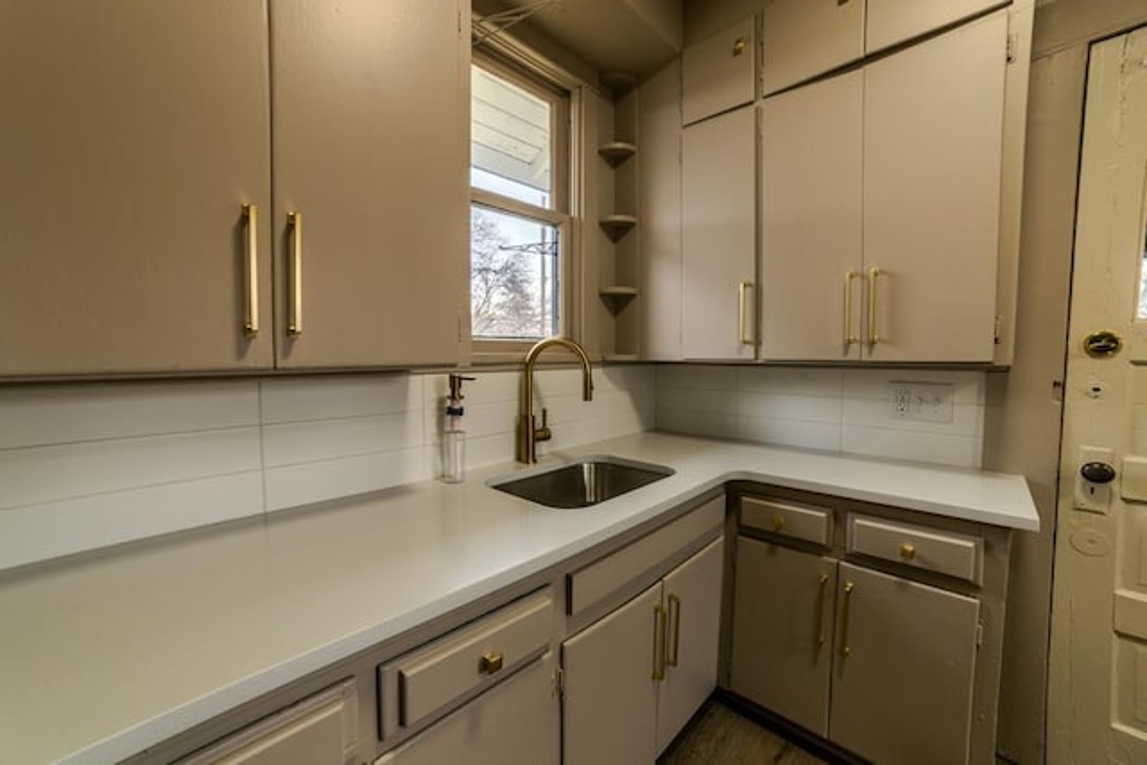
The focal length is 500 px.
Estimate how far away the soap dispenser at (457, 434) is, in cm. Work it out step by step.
Opposite edges: (460, 373), (448, 482)
Physical size ~ 31.9 cm
Size in pixels = sqrt((460 - 448)**2 + (482 - 373)**2) = 110 px
Distance from the camera = focal length * physical size / size in pixels = 500 * 31.9 / 110 = 145.0 cm
